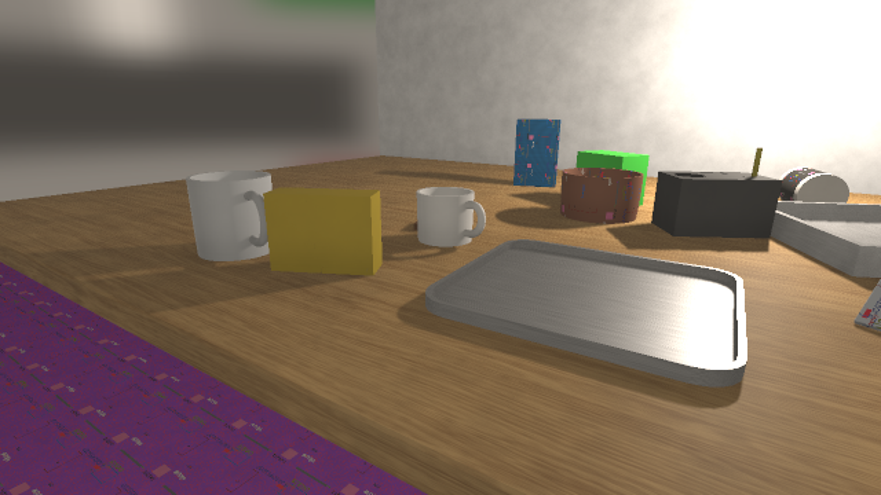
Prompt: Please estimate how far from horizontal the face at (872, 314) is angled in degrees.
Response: 39°.

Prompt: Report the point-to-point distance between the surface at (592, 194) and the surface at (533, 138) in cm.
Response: 34 cm.

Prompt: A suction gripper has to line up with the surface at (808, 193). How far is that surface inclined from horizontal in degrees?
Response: 89°.

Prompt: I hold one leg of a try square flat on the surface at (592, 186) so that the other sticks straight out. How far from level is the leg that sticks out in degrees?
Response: 1°.

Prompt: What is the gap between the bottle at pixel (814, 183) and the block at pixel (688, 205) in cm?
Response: 15 cm.

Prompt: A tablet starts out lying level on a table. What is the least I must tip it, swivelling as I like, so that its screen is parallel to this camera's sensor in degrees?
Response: 73°.

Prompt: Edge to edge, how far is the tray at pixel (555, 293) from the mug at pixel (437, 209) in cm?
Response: 3 cm.

